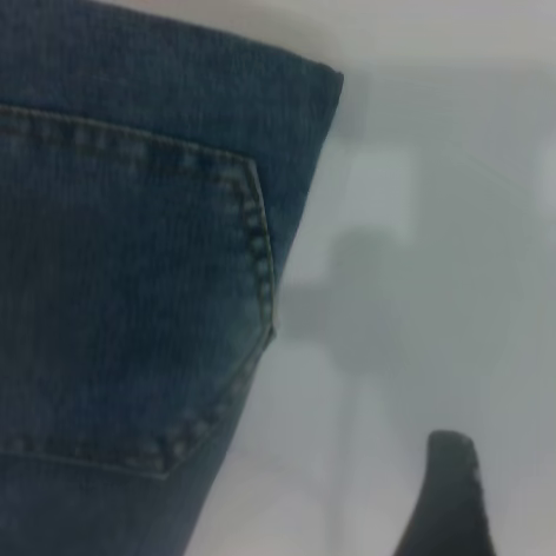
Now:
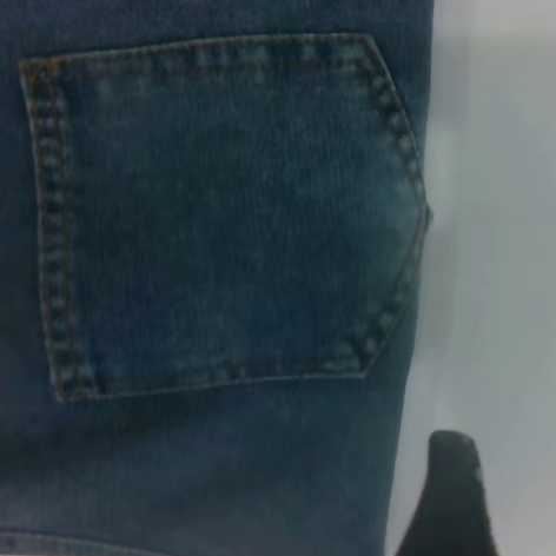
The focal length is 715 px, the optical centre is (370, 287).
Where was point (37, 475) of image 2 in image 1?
out of view
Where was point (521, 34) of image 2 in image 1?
[434, 72]
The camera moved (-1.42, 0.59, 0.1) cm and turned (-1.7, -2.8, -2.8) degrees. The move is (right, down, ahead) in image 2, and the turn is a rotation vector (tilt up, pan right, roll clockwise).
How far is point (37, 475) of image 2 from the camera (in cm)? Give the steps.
In image 1: out of view, so can't triangulate
Depth ≈ 26.6 cm
